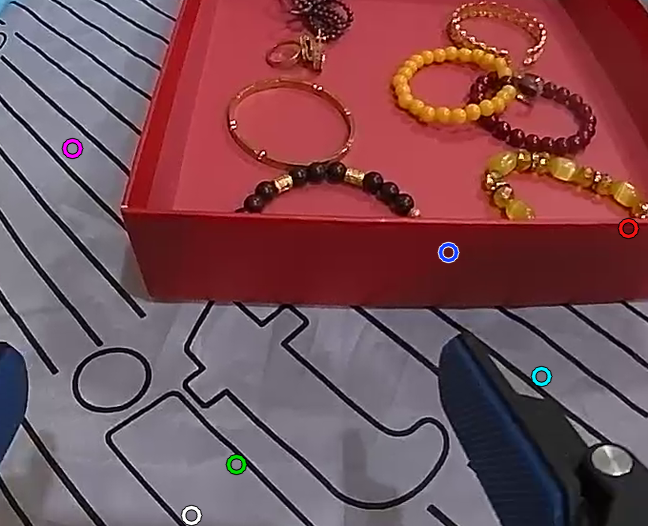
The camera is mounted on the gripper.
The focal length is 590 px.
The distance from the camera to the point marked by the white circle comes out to 16 centimeters.
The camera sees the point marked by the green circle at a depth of 17 centimeters.
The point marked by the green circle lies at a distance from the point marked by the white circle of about 2 centimeters.
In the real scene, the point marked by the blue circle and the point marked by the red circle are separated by 6 centimeters, point to point.
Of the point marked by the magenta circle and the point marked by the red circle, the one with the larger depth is the point marked by the magenta circle.
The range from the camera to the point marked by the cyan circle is 19 centimeters.
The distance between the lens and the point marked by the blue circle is 18 centimeters.
